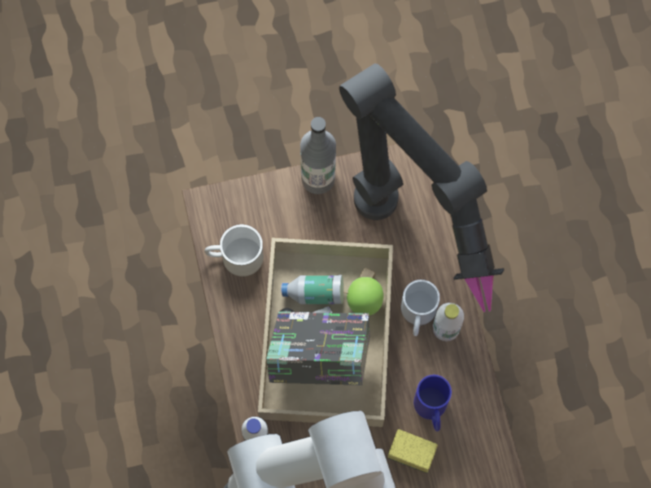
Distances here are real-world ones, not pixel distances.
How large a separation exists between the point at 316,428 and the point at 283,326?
598mm

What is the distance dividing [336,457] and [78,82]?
1.951 meters

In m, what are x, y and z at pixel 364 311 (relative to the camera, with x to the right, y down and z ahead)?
(0.084, 0.144, 2.952)

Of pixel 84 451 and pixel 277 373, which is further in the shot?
pixel 84 451

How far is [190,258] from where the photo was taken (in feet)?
12.249

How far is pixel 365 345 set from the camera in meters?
2.846

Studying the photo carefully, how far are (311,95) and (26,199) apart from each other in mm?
835

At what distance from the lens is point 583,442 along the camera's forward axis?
3.578m

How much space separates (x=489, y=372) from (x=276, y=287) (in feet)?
1.622

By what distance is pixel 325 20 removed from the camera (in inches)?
156.16

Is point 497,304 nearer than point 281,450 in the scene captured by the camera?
No

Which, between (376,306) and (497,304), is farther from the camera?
(497,304)

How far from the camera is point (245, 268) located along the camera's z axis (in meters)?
2.991

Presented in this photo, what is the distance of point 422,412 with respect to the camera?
2900 mm

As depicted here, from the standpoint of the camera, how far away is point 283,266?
119.81 inches

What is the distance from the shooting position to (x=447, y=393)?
2.885 m

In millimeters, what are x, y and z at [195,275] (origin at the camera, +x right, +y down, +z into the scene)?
(-347, 84, 3718)
